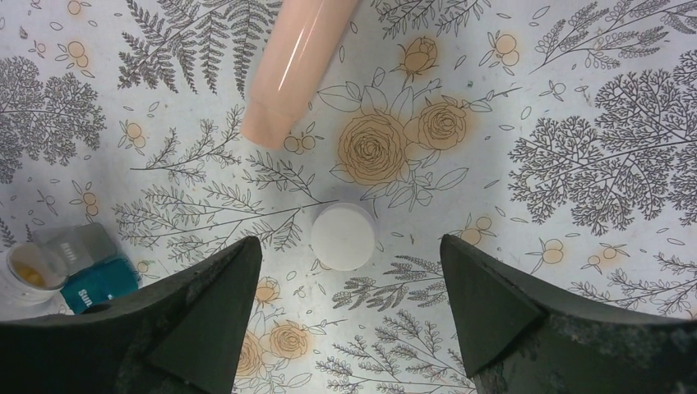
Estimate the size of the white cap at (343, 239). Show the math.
Physical span ≈ 4.0 cm
Endpoints: (343, 203), (343, 270)
Apparent span = 270 - 203 = 67 px
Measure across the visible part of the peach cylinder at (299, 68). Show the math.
Physical span ≈ 3.1 cm
Endpoints: (263, 52), (320, 78)
Apparent span = √((320 - 263)² + (78 - 52)²) = 63 px
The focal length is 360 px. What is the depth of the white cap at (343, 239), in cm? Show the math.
Depth = focal length · physical span / apparent span = 360 · 4.0 / 67 = 21.5 cm
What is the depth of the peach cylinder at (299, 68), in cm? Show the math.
Depth = focal length · physical span / apparent span = 360 · 3.1 / 63 = 17.7 cm
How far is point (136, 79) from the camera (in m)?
0.218
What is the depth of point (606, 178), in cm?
19.1
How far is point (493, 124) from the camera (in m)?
0.194
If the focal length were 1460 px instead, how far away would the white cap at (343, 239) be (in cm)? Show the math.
Depth = focal length · physical span / apparent span = 1460 · 4.0 / 67 = 87.2 cm
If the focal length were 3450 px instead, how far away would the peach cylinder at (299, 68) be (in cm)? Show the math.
Depth = focal length · physical span / apparent span = 3450 · 3.1 / 63 = 169.8 cm
